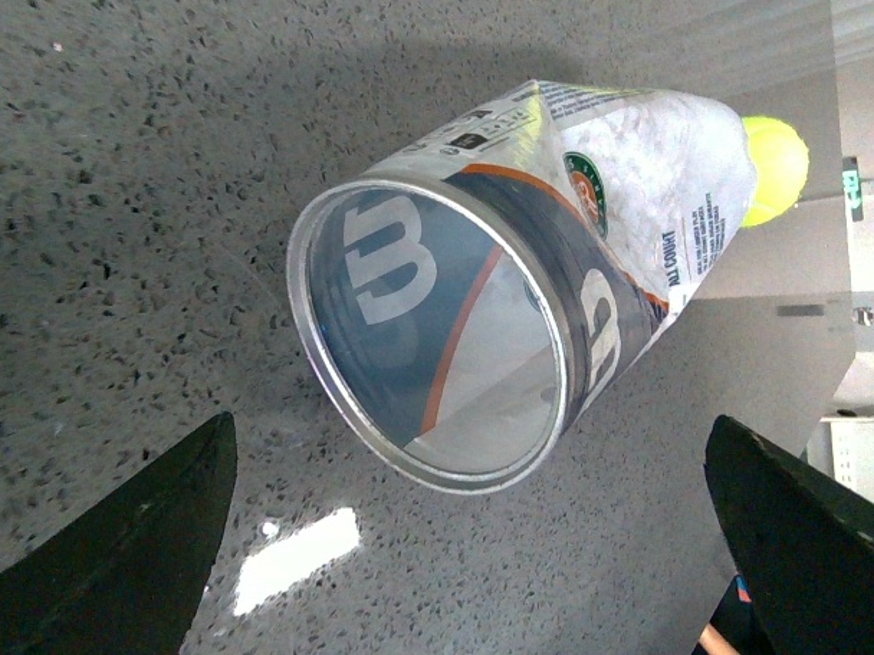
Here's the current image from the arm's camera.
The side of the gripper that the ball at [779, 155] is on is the right.
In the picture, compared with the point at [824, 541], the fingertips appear higher.
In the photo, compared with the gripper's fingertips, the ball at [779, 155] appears higher.
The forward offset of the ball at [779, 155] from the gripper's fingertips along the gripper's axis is 25 centimetres.
